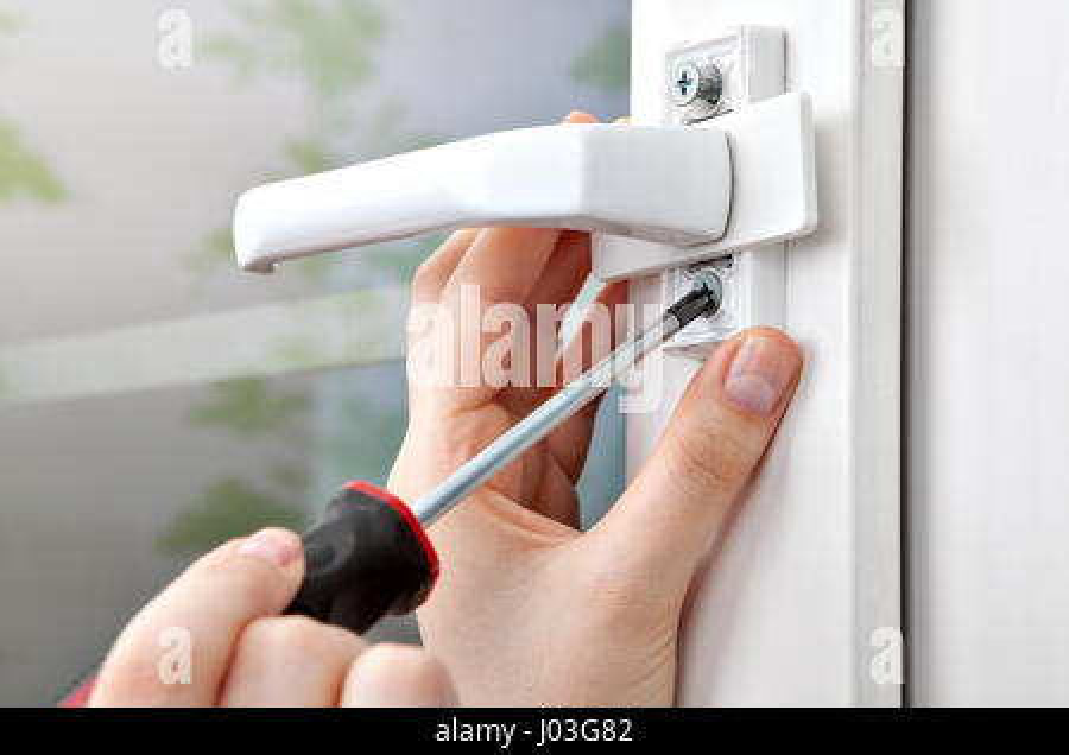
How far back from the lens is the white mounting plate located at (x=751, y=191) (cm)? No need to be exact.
36
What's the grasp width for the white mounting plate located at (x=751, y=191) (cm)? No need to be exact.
3
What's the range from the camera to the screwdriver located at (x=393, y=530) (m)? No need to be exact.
0.33
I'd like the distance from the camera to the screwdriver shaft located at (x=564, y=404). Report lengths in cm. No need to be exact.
37
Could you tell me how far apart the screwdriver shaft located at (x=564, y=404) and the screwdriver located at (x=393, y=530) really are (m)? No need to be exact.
0.06
